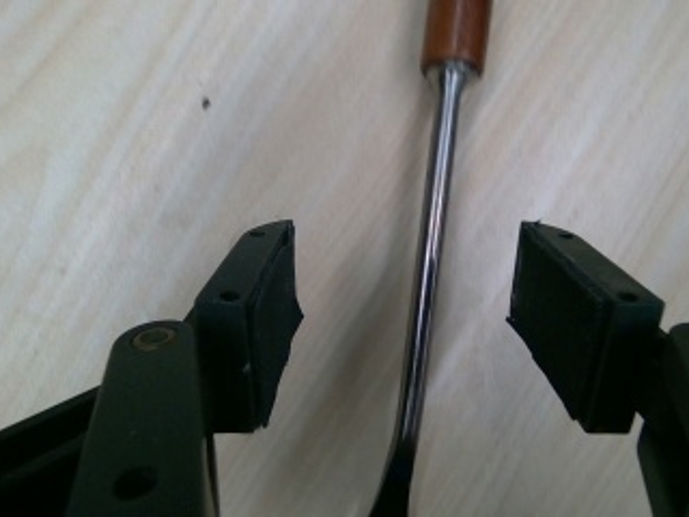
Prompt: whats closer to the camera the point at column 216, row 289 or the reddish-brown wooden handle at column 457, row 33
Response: point at column 216, row 289

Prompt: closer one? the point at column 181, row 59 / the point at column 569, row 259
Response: point at column 569, row 259

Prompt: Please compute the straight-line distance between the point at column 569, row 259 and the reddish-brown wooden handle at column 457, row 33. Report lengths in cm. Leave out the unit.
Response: 7.1

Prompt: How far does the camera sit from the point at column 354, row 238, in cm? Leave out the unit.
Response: 13.7

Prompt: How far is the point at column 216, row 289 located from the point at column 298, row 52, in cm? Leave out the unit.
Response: 8.8

